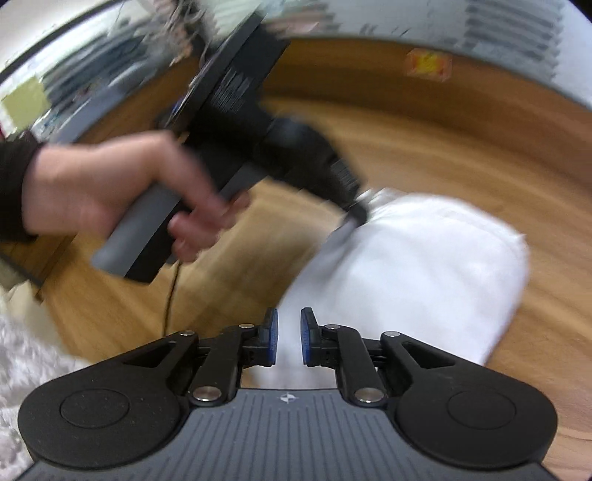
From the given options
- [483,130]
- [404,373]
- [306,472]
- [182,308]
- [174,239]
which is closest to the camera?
[306,472]

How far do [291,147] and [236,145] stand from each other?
0.131 ft

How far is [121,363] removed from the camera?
61 millimetres

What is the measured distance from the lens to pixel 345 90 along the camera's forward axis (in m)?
0.439

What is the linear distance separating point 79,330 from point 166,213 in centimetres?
28.1

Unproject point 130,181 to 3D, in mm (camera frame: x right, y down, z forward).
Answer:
(-98, -42, 150)

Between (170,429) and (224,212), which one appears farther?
(224,212)

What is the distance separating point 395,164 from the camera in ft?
1.094

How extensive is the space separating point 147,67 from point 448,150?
55.9 cm

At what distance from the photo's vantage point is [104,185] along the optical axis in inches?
5.66

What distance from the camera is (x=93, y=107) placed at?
358mm

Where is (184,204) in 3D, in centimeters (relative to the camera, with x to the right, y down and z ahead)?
(-6.8, -3.0, 17.3)

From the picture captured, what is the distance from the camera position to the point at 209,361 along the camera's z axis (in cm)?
7.1

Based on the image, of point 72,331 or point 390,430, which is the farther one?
point 72,331

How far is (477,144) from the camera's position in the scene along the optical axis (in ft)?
1.086

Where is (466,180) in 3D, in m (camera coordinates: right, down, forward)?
(0.229, -0.088, 0.296)

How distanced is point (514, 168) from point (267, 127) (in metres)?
0.370

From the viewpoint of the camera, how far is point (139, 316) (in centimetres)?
28.6

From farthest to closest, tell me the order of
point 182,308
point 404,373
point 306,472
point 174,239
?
1. point 182,308
2. point 174,239
3. point 404,373
4. point 306,472

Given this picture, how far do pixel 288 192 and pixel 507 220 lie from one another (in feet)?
0.907

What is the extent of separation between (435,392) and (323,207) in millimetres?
276

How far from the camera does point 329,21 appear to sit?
0.345m

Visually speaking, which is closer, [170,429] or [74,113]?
[170,429]
